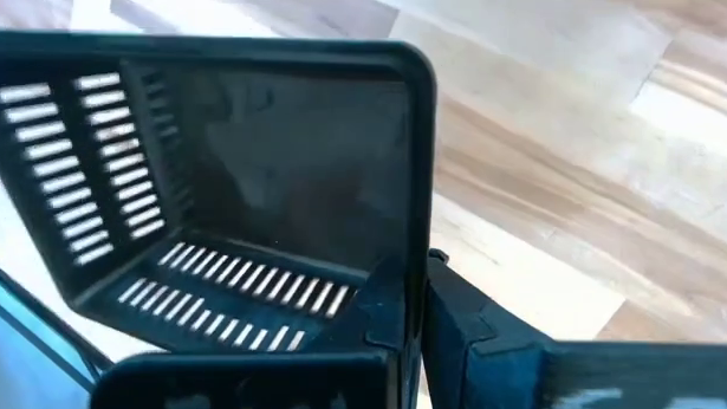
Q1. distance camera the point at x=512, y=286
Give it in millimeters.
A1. about 234 mm

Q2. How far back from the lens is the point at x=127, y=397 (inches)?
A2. about 1.4 in

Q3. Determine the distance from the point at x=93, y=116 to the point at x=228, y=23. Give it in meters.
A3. about 0.149 m

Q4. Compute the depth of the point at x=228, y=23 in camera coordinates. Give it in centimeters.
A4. about 27.0 cm

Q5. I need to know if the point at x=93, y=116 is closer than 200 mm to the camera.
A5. yep

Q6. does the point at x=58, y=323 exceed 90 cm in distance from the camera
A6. nope

